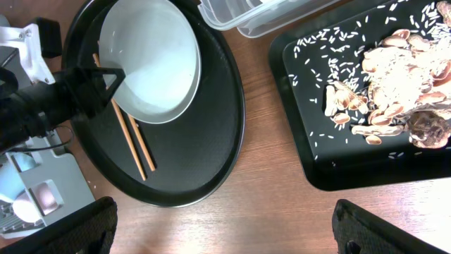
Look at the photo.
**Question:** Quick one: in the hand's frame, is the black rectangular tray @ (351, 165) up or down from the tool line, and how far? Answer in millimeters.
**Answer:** down by 90 mm

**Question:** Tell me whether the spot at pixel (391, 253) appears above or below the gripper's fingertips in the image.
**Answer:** below

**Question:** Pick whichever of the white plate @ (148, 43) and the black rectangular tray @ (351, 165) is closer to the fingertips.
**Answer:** the black rectangular tray

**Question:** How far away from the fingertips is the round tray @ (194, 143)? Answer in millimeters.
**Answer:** 275 mm

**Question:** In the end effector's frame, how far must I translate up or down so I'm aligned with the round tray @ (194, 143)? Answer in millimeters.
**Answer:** down by 106 mm

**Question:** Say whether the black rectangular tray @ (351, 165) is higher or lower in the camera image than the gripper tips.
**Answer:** higher

